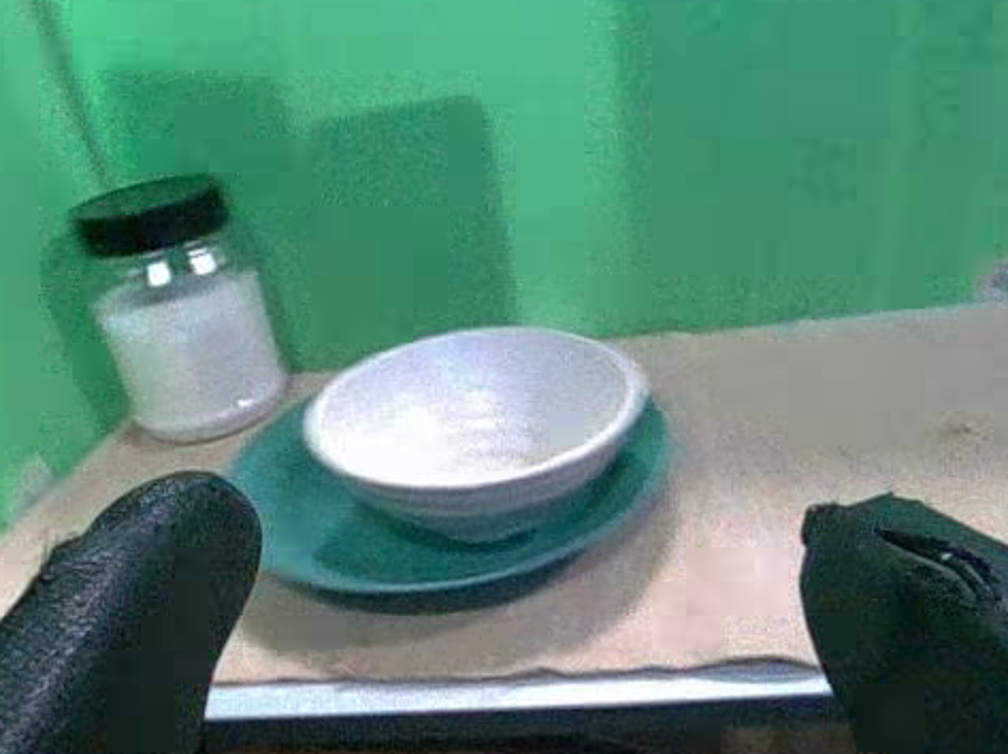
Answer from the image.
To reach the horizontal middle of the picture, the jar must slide right.
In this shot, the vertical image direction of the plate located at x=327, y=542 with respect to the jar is down.
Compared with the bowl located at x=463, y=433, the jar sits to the left in the photo.
